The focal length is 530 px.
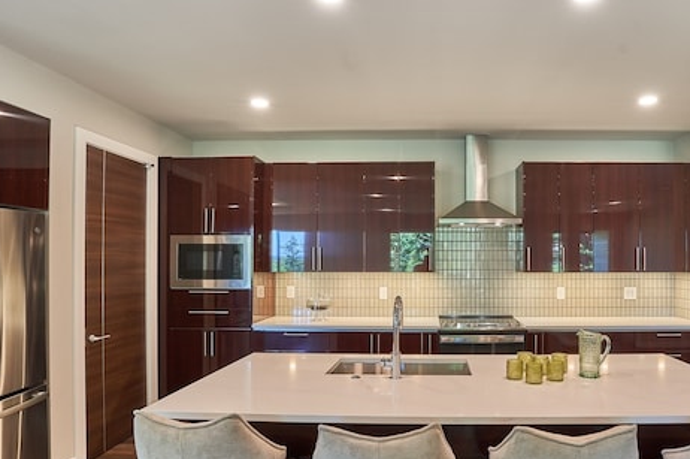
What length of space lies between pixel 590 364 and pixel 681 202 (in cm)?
287

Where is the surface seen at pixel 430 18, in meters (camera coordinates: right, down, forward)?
(0.42, -1.00, 2.55)

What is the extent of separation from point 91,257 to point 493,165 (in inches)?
136

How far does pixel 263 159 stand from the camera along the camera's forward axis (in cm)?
517

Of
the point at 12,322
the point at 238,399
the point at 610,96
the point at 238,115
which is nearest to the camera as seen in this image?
the point at 238,399

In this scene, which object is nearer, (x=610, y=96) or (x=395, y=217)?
(x=610, y=96)

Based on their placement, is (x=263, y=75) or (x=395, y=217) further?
(x=395, y=217)

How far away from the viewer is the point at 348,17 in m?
2.59

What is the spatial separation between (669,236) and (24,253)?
4.80 m

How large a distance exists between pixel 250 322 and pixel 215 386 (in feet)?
6.75

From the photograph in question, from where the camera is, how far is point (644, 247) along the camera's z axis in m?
4.42

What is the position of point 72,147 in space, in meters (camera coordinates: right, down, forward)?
(-1.78, -0.53, 3.64)

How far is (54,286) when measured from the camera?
3407 mm

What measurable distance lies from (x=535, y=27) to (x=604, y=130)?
2.42 meters

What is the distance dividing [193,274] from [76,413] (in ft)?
4.44

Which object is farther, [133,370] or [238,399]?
[133,370]

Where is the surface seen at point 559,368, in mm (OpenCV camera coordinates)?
(963, 623, 2274)

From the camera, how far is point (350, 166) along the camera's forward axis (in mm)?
4722

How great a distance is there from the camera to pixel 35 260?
10.5 ft

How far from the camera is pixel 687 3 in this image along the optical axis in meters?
2.32

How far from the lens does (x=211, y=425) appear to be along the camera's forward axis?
169cm

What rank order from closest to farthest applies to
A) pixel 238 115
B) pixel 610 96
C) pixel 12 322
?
pixel 12 322 < pixel 610 96 < pixel 238 115

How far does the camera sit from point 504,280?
4857mm
